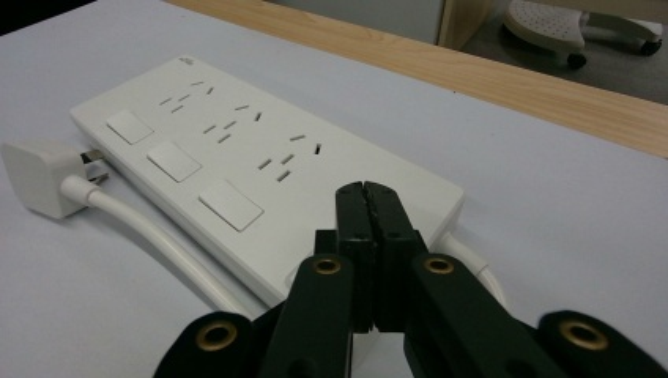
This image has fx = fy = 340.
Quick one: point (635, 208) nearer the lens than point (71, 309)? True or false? False
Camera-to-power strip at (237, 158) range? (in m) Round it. 0.17
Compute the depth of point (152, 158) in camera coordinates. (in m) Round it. 0.17
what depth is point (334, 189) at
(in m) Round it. 0.15
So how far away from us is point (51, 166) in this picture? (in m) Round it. 0.16
